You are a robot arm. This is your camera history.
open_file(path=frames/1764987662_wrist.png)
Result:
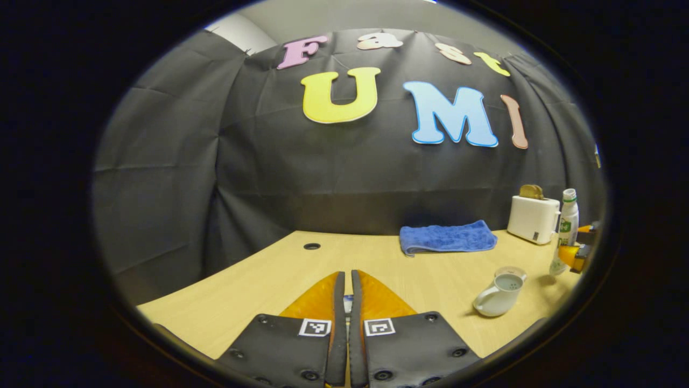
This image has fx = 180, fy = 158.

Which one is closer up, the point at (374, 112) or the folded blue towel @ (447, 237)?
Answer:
The folded blue towel @ (447, 237)
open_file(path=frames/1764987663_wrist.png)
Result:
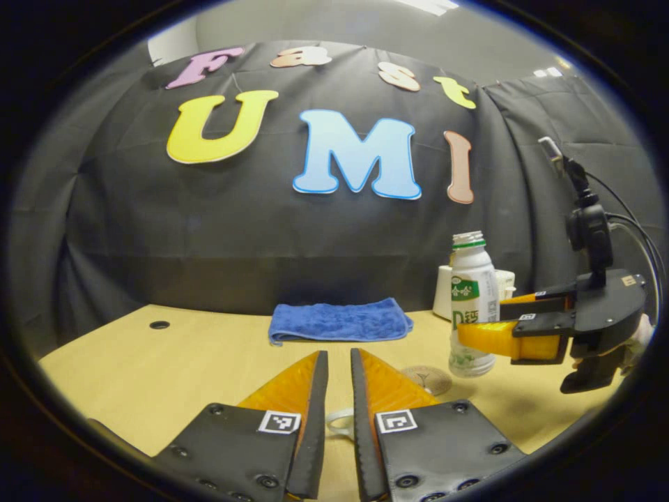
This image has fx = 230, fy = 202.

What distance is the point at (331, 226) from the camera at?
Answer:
Around 61.0 cm
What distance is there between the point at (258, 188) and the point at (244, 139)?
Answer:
Around 18.5 cm
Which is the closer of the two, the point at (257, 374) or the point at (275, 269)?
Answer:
The point at (257, 374)
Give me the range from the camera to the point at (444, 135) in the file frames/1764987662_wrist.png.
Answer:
Around 54.0 cm
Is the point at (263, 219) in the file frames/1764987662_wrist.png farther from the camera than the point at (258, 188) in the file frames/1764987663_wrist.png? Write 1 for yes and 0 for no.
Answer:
1
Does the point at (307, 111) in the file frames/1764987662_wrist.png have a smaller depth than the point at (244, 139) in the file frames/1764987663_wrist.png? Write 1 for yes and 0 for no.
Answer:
0
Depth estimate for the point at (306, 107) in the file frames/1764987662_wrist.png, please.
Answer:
Around 61.4 cm
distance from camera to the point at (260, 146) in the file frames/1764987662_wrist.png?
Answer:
Around 65.6 cm
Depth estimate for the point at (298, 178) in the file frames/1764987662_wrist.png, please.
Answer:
Around 66.6 cm
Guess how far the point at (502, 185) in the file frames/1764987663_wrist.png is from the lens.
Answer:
Around 68.7 cm
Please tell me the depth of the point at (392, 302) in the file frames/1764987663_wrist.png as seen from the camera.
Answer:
Around 62.4 cm
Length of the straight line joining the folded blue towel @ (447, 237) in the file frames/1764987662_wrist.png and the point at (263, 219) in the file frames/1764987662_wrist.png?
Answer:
Around 77.6 cm
